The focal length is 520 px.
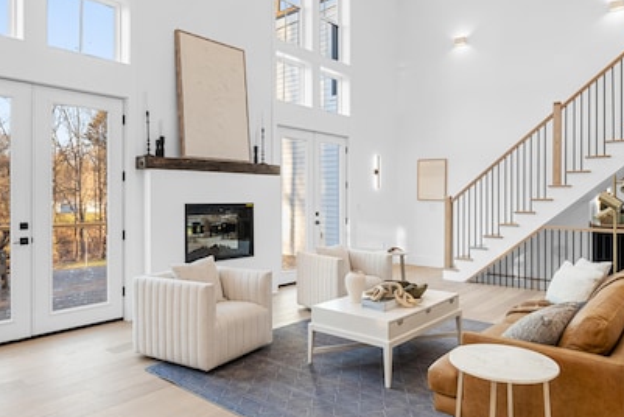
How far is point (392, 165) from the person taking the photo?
981 centimetres

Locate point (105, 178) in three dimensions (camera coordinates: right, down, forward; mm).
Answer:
(-2151, -318, 5395)

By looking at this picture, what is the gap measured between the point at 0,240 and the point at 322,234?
4662 millimetres

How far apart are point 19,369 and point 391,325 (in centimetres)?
290

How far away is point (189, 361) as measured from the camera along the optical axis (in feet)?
13.2

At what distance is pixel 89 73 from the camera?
5159 mm

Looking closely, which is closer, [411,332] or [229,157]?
[411,332]

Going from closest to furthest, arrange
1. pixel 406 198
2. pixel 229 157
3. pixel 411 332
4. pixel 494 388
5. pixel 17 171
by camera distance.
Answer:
1. pixel 494 388
2. pixel 411 332
3. pixel 17 171
4. pixel 229 157
5. pixel 406 198

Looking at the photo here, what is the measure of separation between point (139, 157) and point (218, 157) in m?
1.01

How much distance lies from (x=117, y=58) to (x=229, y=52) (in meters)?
1.44

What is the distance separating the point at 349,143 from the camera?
28.4 feet

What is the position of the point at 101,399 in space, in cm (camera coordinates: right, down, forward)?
(-142, 129, 354)

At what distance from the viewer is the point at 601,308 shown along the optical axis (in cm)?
261

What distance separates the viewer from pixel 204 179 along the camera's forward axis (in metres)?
6.21

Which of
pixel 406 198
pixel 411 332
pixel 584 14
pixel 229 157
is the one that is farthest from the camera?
pixel 406 198

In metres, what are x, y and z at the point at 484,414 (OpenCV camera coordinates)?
(0.90, 1.07, 2.68)

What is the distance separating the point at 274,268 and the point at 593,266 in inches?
165

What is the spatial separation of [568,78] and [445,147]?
2230 mm

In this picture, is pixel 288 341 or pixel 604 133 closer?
pixel 288 341

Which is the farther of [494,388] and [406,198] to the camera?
[406,198]

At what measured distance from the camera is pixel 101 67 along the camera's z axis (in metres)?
5.26

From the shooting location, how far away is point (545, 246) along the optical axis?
7901mm

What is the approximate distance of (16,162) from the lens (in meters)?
4.72
